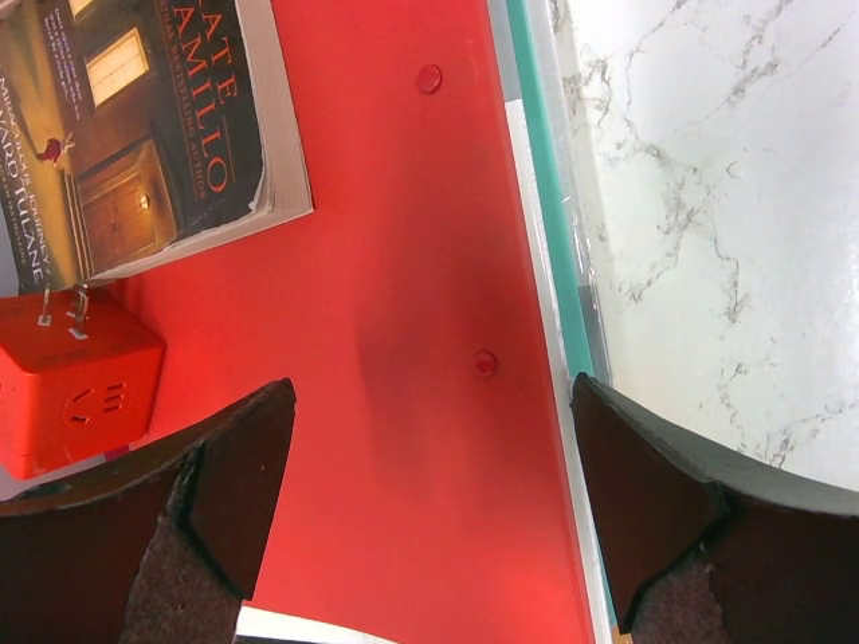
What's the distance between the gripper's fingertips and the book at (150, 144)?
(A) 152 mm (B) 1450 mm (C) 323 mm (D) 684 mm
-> (A)
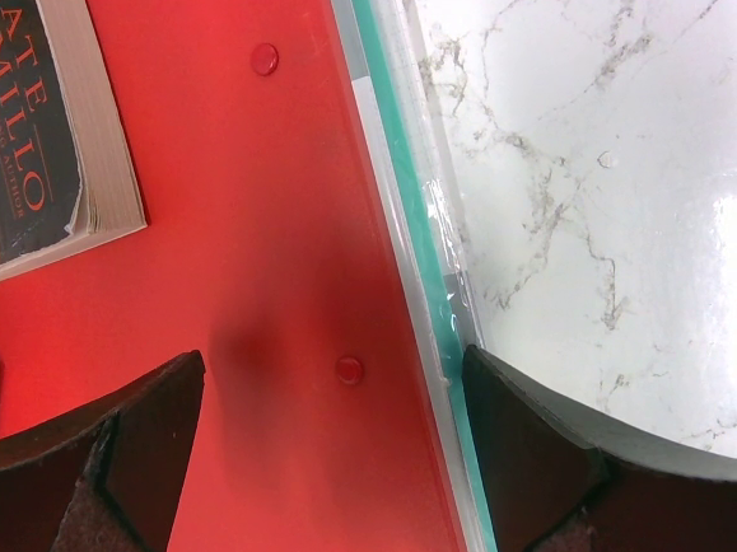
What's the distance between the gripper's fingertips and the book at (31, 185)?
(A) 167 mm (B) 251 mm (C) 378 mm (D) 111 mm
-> (D)
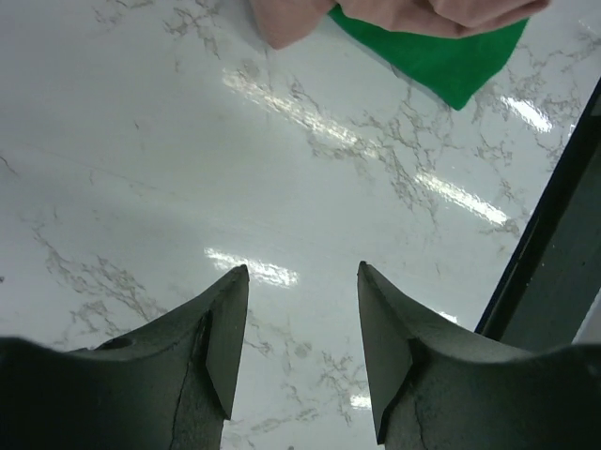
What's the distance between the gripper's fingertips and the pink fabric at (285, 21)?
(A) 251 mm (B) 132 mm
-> (B)
